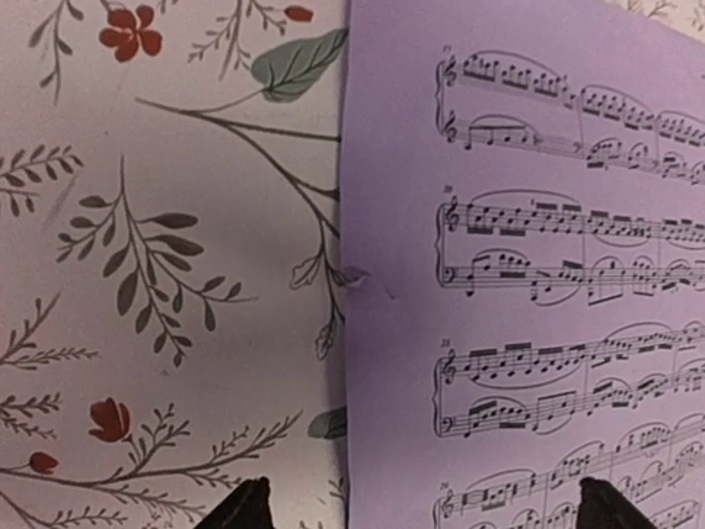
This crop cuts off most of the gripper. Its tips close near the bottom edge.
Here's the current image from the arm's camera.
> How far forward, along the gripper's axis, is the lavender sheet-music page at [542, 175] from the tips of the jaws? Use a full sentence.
In the pointing direction, the distance still to close between the jaws and the lavender sheet-music page is 3.9 inches.
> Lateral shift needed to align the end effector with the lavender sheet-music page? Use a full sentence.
The side offset from the fingertips to the lavender sheet-music page works out to 1.6 inches right.
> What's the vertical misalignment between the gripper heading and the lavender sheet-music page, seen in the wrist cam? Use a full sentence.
In the end effector frame, the vertical misalignment between the approach axis and the lavender sheet-music page is 1.6 inches up.
